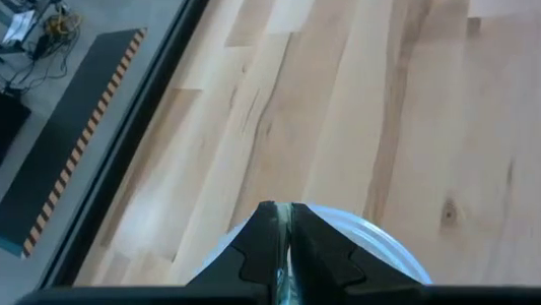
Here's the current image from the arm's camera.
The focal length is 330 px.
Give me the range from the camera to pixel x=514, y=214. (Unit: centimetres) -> roughly 18.6 cm
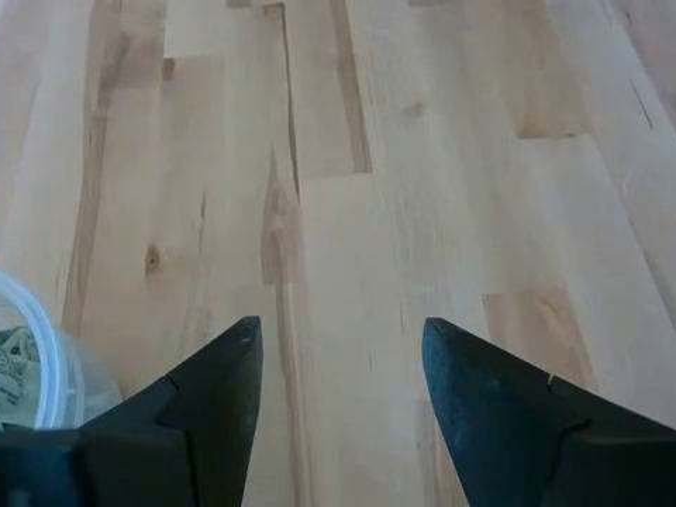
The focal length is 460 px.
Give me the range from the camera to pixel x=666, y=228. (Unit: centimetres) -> roughly 25.2 cm
